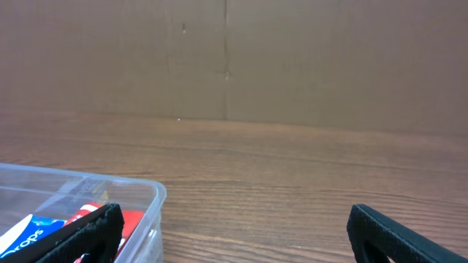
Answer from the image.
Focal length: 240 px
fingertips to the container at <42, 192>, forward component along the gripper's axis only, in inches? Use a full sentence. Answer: The approach depth from the fingertips to the container at <42, 192> is about 6.1 in.
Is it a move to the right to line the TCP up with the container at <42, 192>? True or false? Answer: False.
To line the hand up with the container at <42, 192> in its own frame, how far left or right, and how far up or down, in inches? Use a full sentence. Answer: The alignment correction needed for the container at <42, 192> in the gripper frame is 9.1 in left and 4.6 in down.
